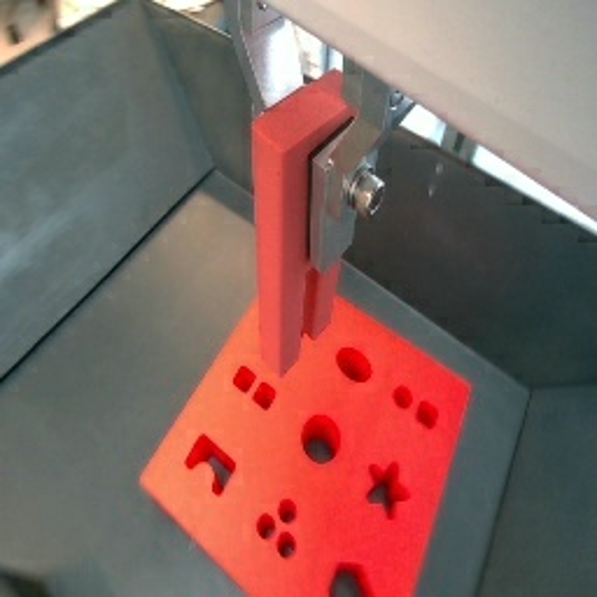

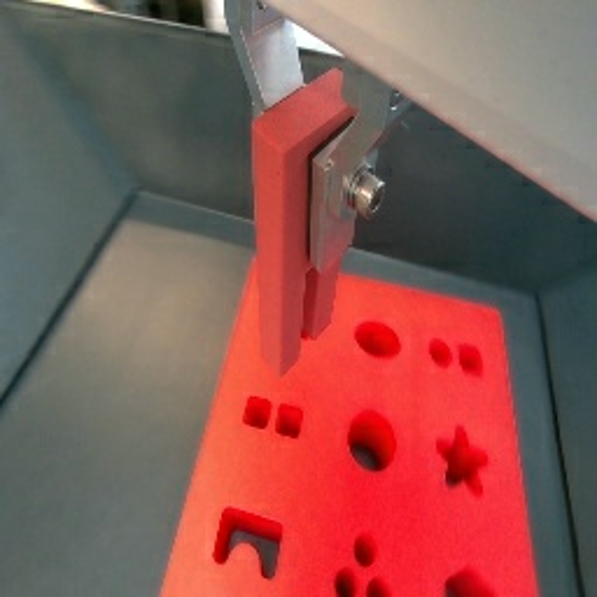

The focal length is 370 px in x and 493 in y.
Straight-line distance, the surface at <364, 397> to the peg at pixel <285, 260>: 175 mm.
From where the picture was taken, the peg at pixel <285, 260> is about 136 mm away.
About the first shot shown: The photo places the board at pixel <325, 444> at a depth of 372 mm.
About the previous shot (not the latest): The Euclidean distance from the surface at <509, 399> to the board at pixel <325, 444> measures 218 mm.
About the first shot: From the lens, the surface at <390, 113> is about 99 mm away.
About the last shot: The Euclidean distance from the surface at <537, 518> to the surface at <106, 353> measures 398 mm.
